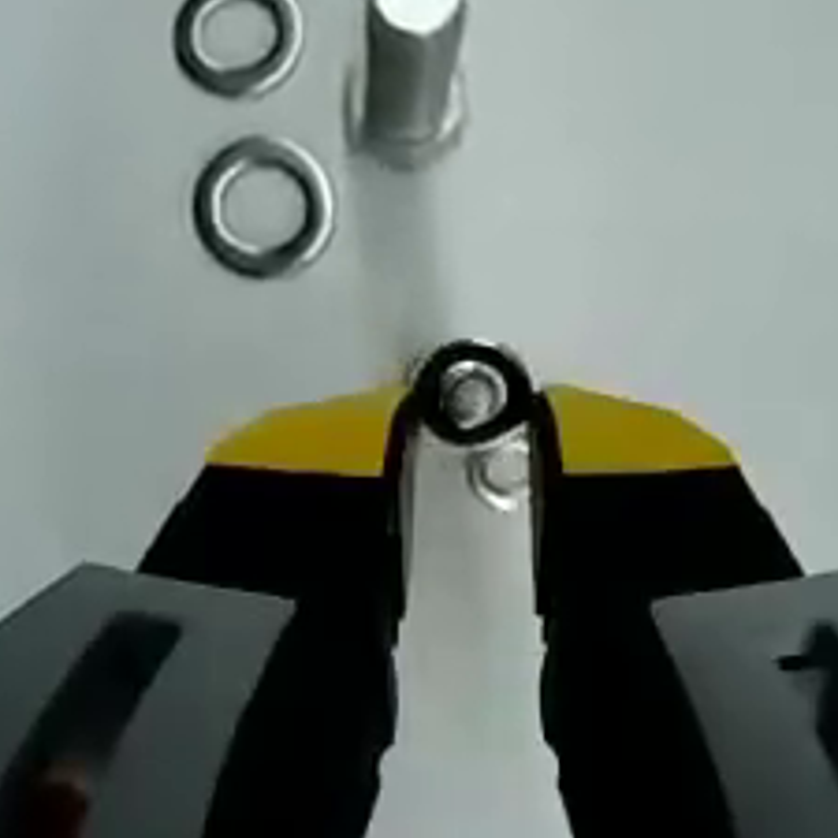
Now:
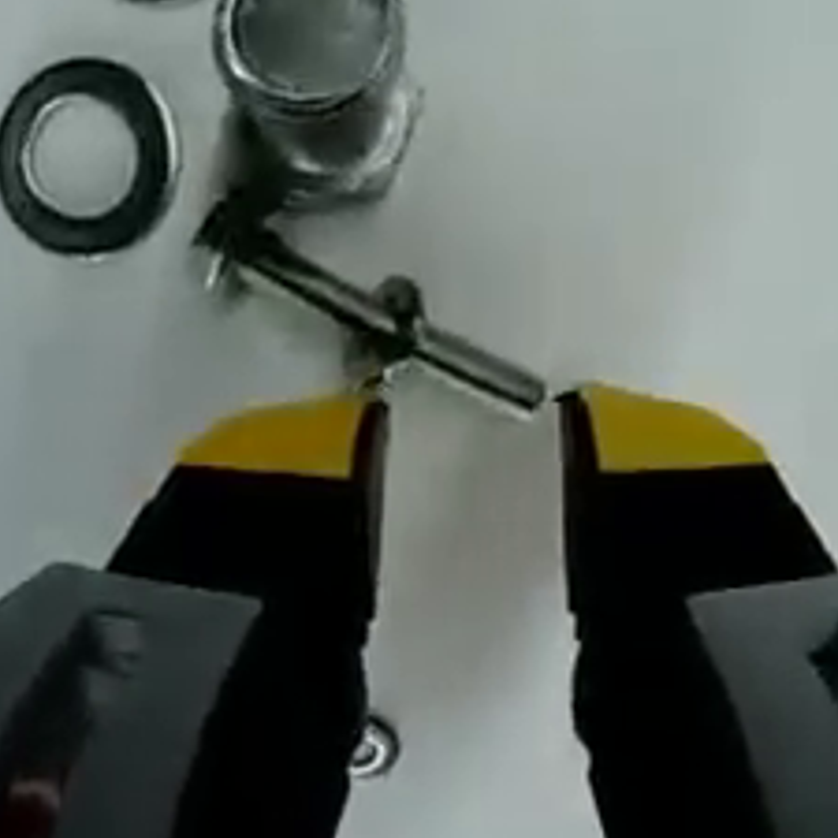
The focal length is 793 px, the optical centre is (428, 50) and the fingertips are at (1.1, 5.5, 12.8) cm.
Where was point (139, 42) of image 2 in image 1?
[264, 122]
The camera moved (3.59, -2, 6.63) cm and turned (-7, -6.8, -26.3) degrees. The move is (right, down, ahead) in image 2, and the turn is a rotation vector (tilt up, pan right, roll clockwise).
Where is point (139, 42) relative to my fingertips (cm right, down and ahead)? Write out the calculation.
Match in image 1: (264, 122)
Lens distortion: small
Corrected for the turn = (264, 122) rotated by (7, 6.8, 26.3) degrees = (364, -30)
Disparity in x = 364 - 139 = 225 px
Pixels from centre = 364 - 428 = -64 px
Depth = (focal length * move right - pixels from centre * move ahead) / disparity = (793 * 3.59 - (-64) * 6.63) / 225 = (2846.87 - (-424.32)) / 225 = 3271.19 / 225 = 14.5 cm
Right of the camera ~ -5.5 cm
Down from the camera ~ -0.1 cm
From the fingertips = (right, down, depth) - fingertips = (-5.5, -0.1, 14.5) - (1.1, 5.5, 12.8) = (-6.6, -5.6, 1.7) cm
Between the fingers? no
